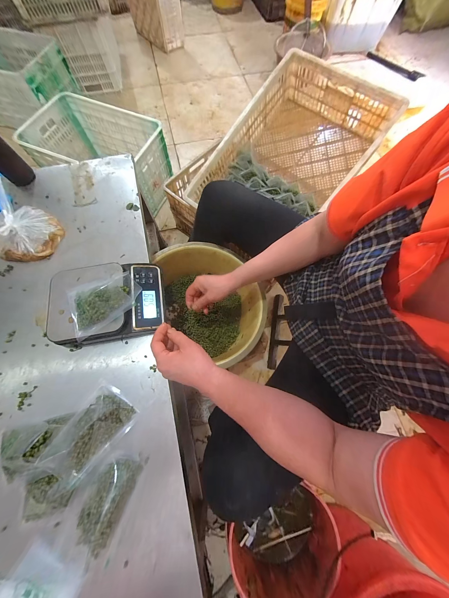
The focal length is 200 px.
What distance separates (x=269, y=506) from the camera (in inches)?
24.57

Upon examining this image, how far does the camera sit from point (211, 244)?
2.016 feet

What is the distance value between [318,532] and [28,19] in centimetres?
269.2

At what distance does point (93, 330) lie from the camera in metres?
0.37

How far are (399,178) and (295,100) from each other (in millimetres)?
953

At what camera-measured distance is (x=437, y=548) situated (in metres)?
0.16

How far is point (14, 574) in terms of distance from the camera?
12.16 inches

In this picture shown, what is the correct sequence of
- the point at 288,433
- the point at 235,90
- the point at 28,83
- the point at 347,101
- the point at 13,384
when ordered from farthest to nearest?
the point at 235,90, the point at 28,83, the point at 347,101, the point at 13,384, the point at 288,433

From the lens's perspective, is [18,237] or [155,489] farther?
[18,237]

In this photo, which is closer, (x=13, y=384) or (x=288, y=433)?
(x=288, y=433)

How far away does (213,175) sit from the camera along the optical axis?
81.1 centimetres

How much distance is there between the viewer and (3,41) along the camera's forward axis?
1.22m

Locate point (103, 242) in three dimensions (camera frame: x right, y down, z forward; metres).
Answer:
(-0.297, -0.138, 0.494)

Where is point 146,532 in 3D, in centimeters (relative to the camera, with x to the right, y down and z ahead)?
(-12.6, 37.4, 32.1)

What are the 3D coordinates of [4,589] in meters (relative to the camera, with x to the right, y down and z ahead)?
(-0.329, 0.435, 0.300)

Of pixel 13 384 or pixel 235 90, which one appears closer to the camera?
pixel 13 384

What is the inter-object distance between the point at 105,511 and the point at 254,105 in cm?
116.7

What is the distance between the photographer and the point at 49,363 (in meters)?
0.41

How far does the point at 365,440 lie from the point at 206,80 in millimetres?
2248

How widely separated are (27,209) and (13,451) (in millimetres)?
509

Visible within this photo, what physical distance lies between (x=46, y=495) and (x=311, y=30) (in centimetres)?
266.4

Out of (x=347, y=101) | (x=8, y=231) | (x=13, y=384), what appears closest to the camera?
(x=13, y=384)

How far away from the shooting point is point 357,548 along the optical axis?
1.591ft
